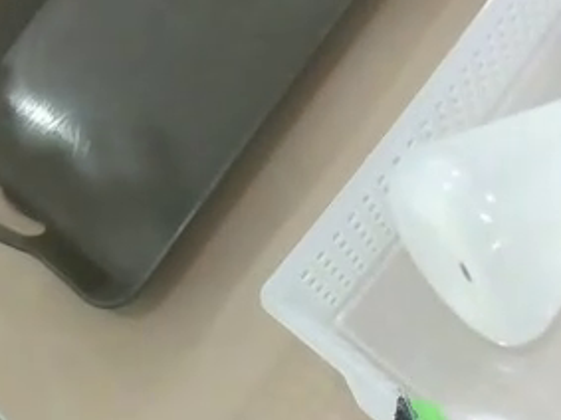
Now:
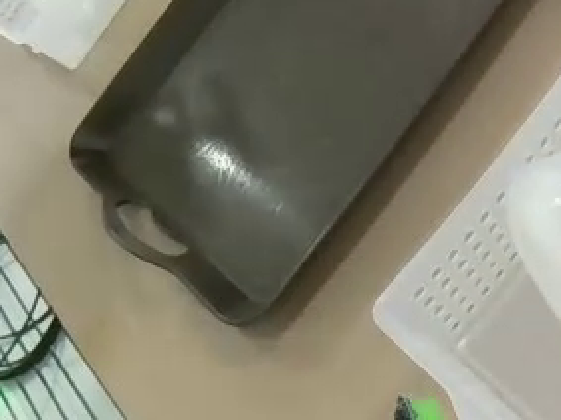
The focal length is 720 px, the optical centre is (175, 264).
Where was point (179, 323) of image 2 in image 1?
[39, 306]
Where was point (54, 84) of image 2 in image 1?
out of view
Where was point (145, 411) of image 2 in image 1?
[11, 398]
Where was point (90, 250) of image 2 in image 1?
out of view
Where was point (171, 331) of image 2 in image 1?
[31, 315]
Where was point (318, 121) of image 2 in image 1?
[176, 94]
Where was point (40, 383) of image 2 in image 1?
out of view
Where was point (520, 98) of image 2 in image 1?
[388, 73]
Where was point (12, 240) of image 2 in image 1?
out of view
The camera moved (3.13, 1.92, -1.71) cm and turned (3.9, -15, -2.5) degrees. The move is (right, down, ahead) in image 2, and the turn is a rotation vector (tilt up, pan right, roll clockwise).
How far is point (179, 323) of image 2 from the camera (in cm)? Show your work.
Match in image 1: (39, 306)
Lens distortion: small
Corrected for the turn = (39, 306) rotated by (-3.9, 15, 2.5) degrees = (226, 353)
Parallax in x = 226 - 179 = 47 px
Pixels from centre = 226 - 175 = 51 px
Depth = (focal length · move right - pixels from centre · move ahead) / parallax = (720 · 3.13 - 51 · (-1.71)) / 47 = (2253.6 - (-87.21)) / 47 = 2340.81 / 47 = 49.8 cm
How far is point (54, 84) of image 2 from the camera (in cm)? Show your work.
Match in image 1: out of view, so can't triangulate
Estimated depth ≈ 73.4 cm
